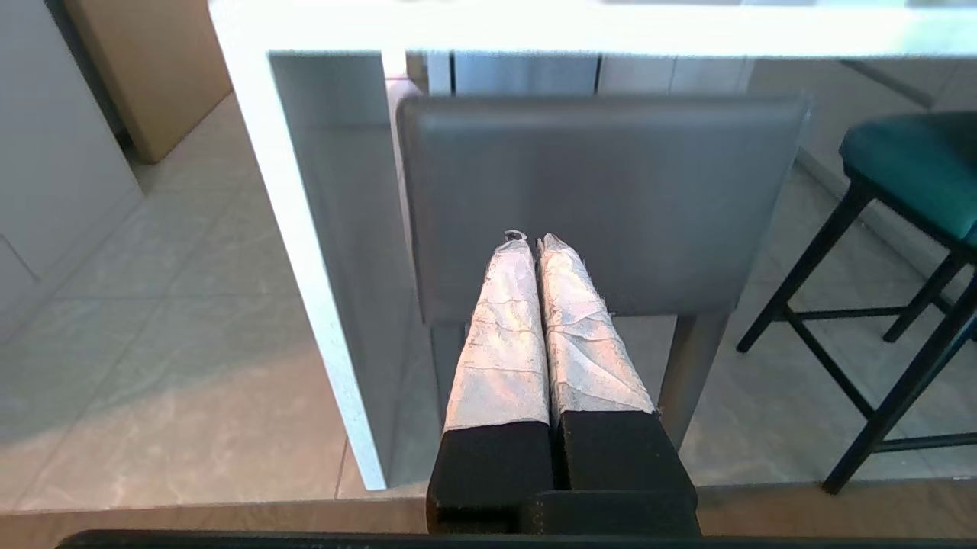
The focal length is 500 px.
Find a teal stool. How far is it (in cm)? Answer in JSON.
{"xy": [907, 153], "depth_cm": 78.6}
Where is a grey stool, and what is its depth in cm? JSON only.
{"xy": [646, 176], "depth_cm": 47.6}
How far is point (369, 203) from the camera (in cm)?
86.7
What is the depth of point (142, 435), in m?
1.067
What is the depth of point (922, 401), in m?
1.167
